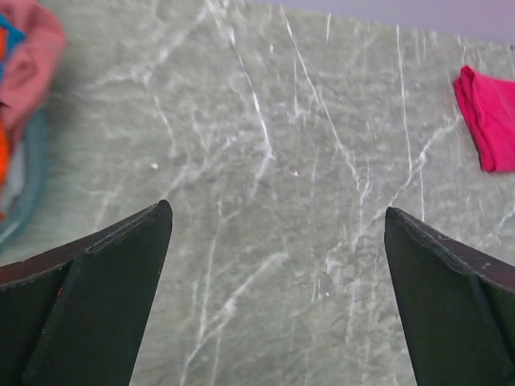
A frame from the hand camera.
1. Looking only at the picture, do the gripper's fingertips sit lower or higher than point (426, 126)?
lower
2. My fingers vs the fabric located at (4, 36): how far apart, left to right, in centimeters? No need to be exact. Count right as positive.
-24
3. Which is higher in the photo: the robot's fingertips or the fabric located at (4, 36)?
the fabric located at (4, 36)
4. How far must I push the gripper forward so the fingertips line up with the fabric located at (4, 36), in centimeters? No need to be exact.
20
